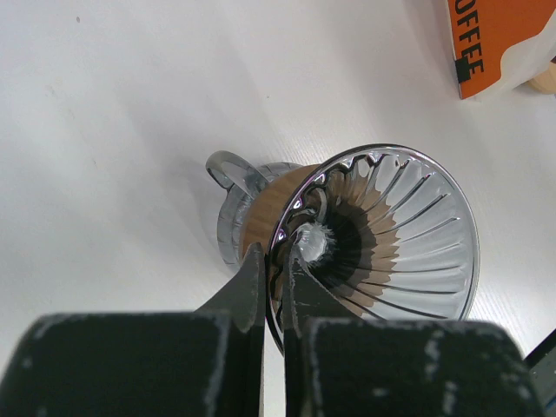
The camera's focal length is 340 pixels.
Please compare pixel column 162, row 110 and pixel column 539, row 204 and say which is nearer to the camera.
pixel column 162, row 110

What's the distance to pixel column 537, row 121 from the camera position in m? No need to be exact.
approximately 0.39 metres

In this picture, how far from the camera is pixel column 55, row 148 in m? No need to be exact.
approximately 0.24 metres

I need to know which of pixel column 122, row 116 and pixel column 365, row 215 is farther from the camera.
pixel column 122, row 116

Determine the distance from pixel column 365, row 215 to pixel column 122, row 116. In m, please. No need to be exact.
approximately 0.19 metres

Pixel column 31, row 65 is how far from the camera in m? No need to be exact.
approximately 0.23 metres

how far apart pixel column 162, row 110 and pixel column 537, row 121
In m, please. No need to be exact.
approximately 0.42 metres

